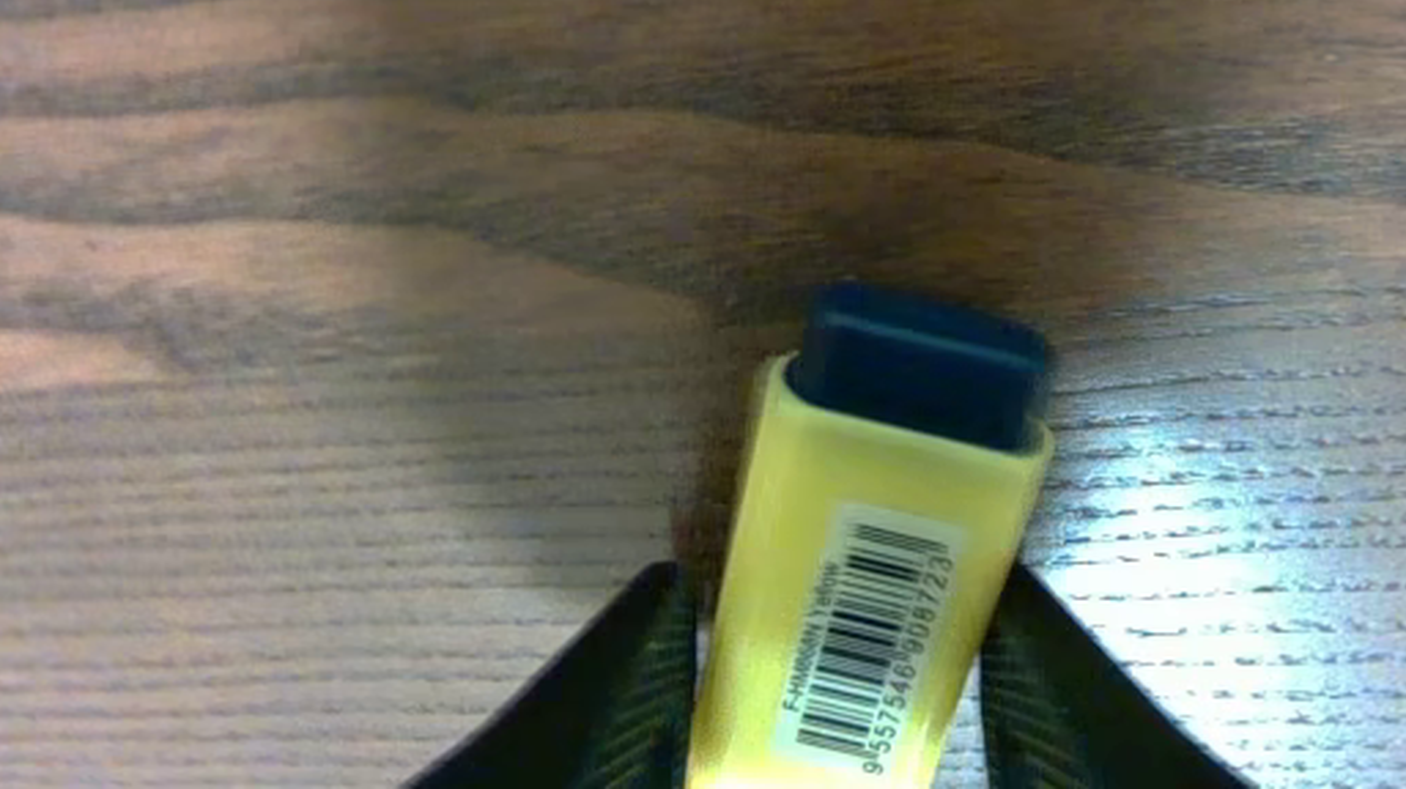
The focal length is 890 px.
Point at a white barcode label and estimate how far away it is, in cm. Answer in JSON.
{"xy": [883, 587], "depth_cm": 7.8}
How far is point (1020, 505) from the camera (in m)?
0.077
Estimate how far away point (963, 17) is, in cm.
7.6
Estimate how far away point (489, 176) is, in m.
0.084
